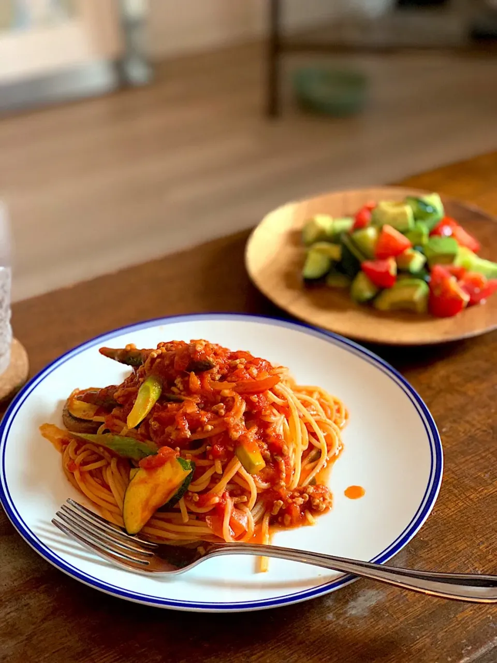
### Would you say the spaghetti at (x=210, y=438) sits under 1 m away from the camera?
yes

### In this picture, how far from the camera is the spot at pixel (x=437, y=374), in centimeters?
around 74.8 cm

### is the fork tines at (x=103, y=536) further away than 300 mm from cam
yes

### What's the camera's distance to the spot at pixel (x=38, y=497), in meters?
around 0.612 m

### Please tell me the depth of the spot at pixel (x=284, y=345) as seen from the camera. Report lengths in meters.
around 0.737 m

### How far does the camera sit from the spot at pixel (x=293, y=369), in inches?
around 28.4 in

